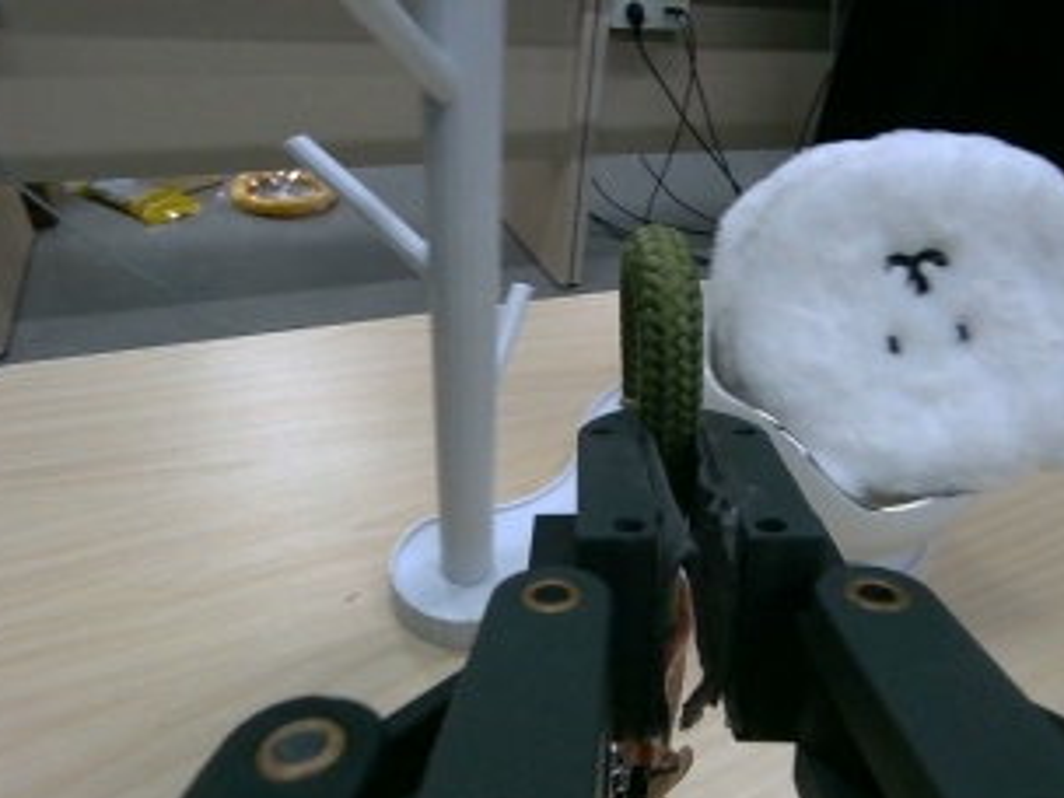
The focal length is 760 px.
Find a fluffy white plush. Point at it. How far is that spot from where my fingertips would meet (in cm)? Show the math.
Where the fingertips would meet: at (670, 470), depth ≈ 11.4 cm
Fluffy white plush: at (922, 285), depth ≈ 26.9 cm
Ahead = object depth - fingertip depth = 26.9 - 11.4 = 15.5 cm
Right of the fingertips ≈ 10.3 cm
Down from the fingertips ≈ -5.5 cm
Distance = sqrt(ahead^2 + right^2 + down^2) = sqrt(15.5^2 + 10.3^2 + (-5.5)^2) = 19.4 cm
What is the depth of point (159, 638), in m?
0.261
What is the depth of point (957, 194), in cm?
26.3
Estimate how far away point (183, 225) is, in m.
1.859
